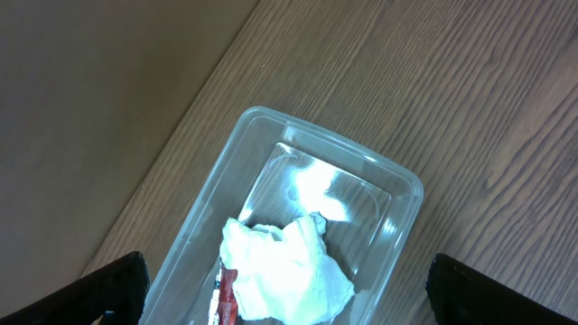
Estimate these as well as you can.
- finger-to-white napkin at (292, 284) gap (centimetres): 24.0
